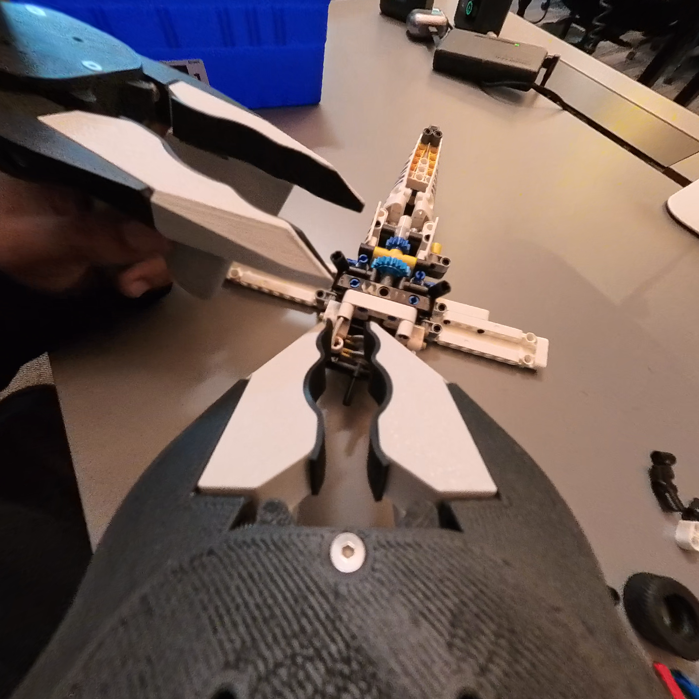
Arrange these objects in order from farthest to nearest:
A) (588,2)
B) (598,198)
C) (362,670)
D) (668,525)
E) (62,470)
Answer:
(588,2) → (598,198) → (62,470) → (668,525) → (362,670)

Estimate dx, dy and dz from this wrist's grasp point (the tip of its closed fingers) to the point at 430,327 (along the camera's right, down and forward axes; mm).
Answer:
(53, 0, 40)

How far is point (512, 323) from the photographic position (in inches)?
8.61

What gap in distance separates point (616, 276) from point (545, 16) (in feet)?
12.81

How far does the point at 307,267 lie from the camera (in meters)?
0.11

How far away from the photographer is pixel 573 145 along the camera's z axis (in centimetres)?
33.8

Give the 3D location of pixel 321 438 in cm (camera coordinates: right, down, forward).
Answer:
(-0.7, 2.3, 7.5)

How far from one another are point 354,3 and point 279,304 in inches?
23.31

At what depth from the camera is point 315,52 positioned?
28.8cm

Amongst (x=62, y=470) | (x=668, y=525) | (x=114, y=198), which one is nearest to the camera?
(x=114, y=198)

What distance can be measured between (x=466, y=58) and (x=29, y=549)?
600 millimetres

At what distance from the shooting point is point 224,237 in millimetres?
101

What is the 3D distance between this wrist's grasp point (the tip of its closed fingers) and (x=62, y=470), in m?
0.22

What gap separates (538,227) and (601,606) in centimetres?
30.1

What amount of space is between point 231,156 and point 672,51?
2.14 meters

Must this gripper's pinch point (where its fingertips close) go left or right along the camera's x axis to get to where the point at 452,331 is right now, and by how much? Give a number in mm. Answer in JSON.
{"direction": "right", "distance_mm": 72}

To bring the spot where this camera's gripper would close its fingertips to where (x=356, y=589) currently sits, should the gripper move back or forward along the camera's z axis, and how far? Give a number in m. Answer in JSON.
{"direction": "back", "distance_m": 0.107}

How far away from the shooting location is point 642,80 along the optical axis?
134.2 centimetres

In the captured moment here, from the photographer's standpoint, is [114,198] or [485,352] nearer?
[114,198]

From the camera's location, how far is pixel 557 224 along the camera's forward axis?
27.3cm

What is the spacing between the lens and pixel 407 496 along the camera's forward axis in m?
0.07

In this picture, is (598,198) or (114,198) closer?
(114,198)

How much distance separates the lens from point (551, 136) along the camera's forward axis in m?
0.34

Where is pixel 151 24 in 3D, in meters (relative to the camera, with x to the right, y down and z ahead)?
(-0.160, -0.262, 0.237)

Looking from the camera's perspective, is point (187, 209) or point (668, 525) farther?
point (668, 525)

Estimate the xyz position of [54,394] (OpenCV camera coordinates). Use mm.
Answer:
(-266, 41, 265)

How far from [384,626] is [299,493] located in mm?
35
